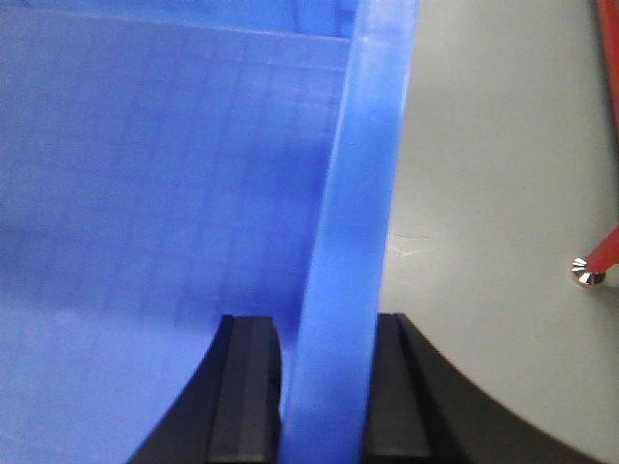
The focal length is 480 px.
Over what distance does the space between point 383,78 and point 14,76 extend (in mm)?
365

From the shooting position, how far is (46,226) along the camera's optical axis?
0.294 metres

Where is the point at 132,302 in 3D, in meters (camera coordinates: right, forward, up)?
(-0.096, 0.262, -0.047)

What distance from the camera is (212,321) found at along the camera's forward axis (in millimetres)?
257

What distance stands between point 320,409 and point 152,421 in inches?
7.30

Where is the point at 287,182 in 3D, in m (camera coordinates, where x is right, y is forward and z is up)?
(-0.013, 0.288, 0.020)

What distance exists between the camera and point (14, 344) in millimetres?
263

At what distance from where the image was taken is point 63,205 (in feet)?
0.979

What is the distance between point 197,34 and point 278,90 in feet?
0.319

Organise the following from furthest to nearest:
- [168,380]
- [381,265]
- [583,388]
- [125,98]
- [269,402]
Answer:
[583,388]
[125,98]
[168,380]
[381,265]
[269,402]

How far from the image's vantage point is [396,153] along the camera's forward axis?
0.442 ft

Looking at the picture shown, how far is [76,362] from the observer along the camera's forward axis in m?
0.254

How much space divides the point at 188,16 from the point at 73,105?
0.358 feet

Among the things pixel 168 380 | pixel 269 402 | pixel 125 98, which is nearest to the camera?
pixel 269 402

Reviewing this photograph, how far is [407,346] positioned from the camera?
3.97 inches

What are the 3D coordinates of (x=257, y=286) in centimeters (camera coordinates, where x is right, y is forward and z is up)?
(-2.8, 26.1, -3.9)

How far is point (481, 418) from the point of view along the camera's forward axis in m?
0.074

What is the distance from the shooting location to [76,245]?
284mm

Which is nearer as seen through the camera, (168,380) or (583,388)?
(168,380)

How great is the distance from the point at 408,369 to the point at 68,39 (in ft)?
1.352

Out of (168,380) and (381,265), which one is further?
(168,380)
